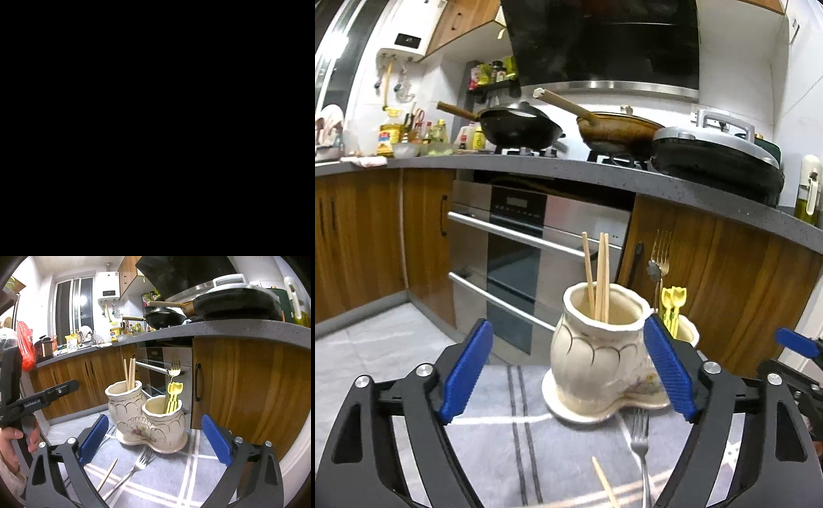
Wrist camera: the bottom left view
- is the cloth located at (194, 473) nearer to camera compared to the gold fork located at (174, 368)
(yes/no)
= Yes
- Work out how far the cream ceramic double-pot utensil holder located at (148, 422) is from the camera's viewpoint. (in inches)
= 9
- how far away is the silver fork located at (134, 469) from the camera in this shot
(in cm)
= 21
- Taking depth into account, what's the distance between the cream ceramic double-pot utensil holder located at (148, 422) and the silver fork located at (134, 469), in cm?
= 12
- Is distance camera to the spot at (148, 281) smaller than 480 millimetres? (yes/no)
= No
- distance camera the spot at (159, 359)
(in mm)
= 631
